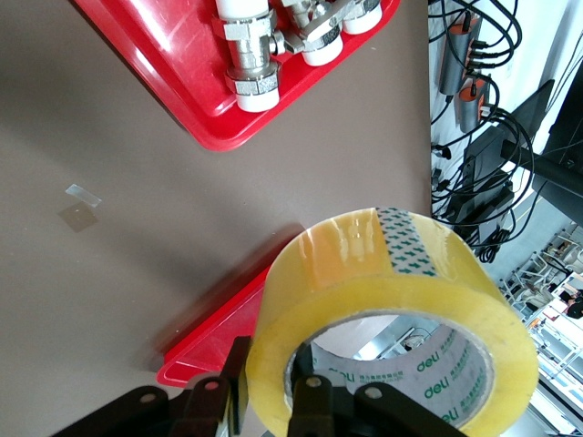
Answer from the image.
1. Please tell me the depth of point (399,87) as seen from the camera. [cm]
48.4
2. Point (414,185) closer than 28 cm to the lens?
No
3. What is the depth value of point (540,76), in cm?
72.0
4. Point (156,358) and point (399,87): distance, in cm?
53.9
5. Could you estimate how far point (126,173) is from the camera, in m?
0.334
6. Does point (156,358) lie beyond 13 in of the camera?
Yes
